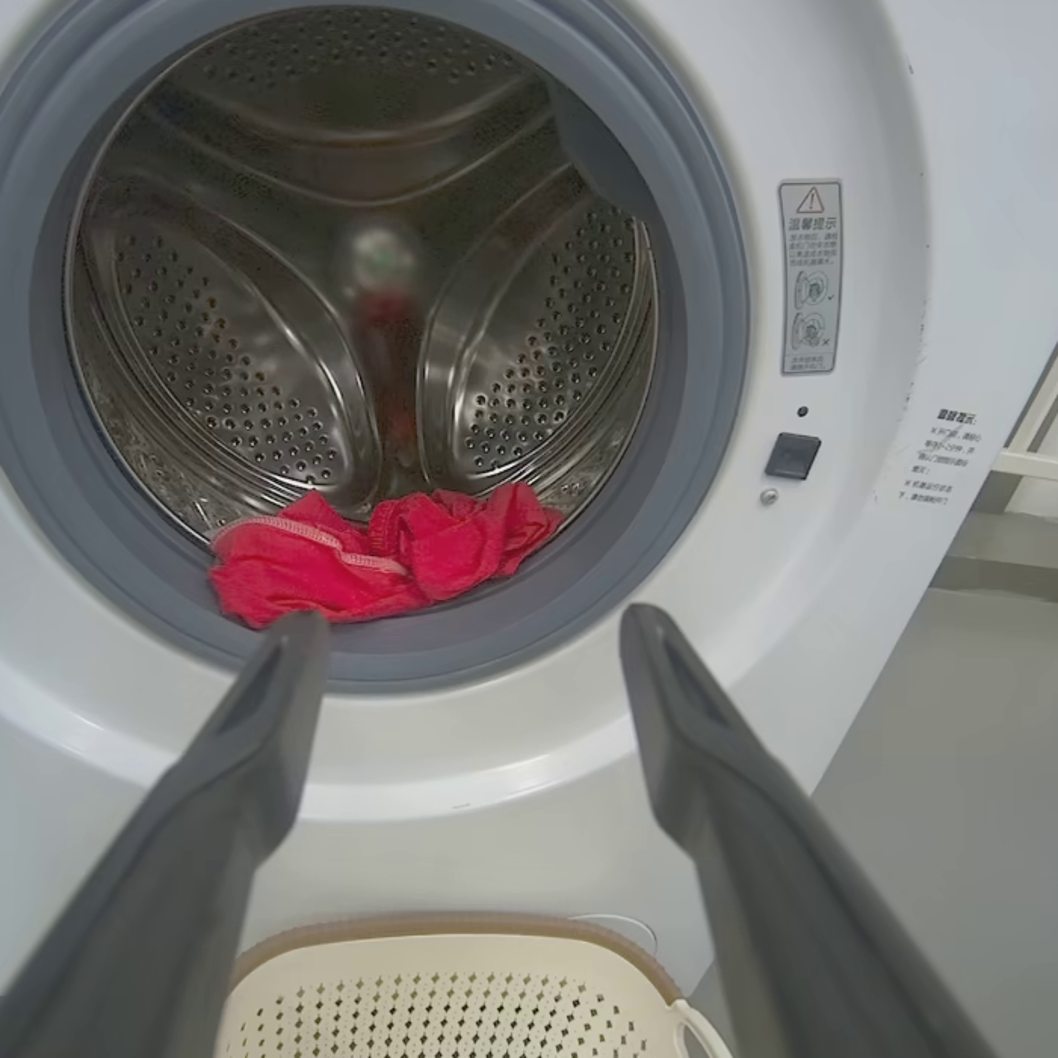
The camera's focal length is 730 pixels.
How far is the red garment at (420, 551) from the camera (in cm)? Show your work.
Physical size ≈ 18.1 cm
Endpoints: (219, 563), (541, 545)
Size in pixels = √((541 - 219)² + (563 - 545)²) = 323 px
Depth = focal length · physical size / size in pixels = 730 · 18.1 / 323 = 40.9 cm
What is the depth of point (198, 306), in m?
0.613
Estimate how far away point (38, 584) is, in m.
0.342
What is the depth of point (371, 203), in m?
0.595
